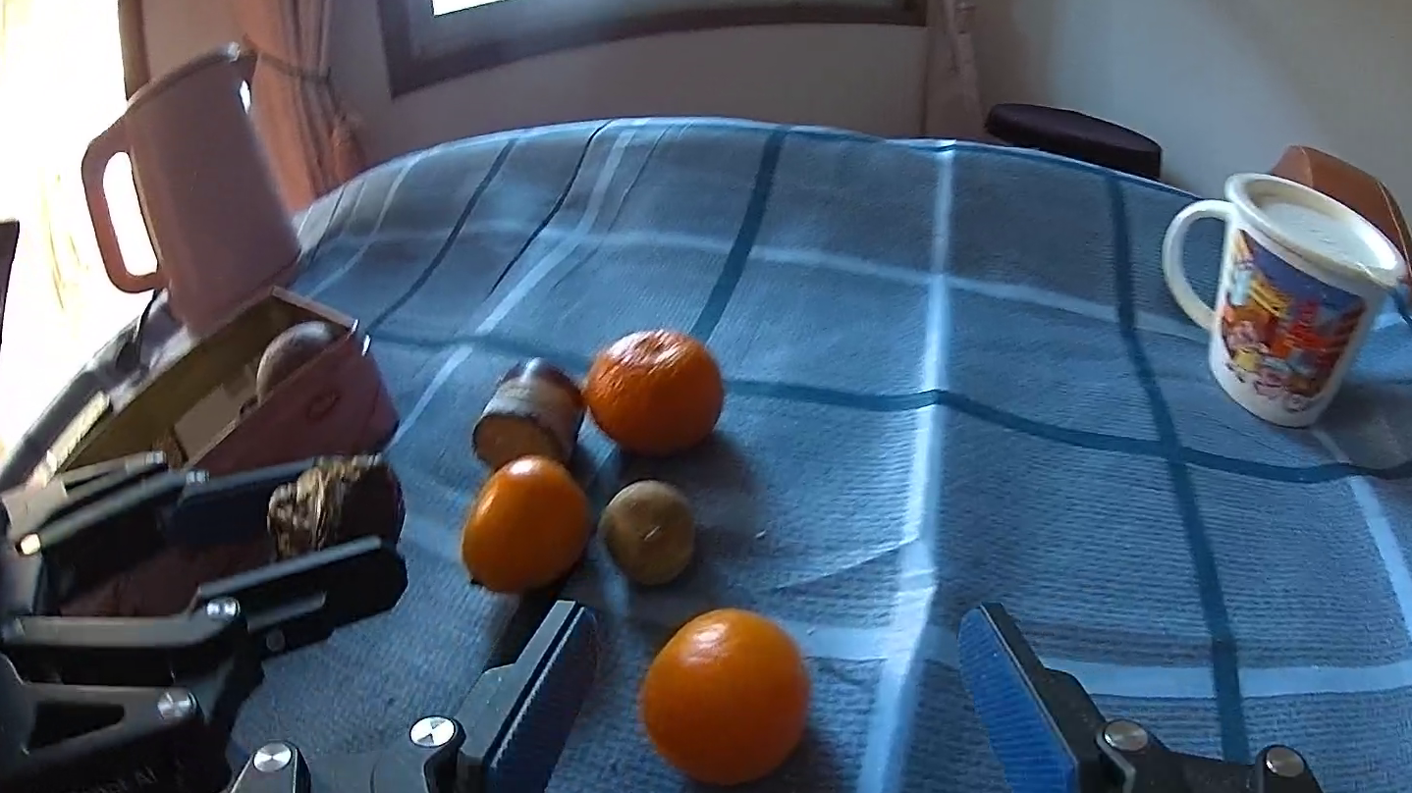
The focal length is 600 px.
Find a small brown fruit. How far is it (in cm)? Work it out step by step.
Location: (645, 529)
Edge pixels: (625, 487), (677, 575)
Apparent size = √((677 - 625)² + (575 - 487)²) = 102 px
Real size ≈ 2.8 cm
Distance from the camera = focal length × real size / apparent size = 600 × 2.8 / 102 = 16.5 cm
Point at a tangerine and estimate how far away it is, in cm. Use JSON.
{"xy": [524, 534], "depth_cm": 14.8}
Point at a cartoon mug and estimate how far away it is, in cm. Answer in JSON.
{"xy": [1267, 335], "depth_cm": 19.3}
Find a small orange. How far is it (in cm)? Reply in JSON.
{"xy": [727, 693], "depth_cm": 11.2}
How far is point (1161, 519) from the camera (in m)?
0.177
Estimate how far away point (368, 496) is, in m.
0.119
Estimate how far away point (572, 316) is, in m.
0.273
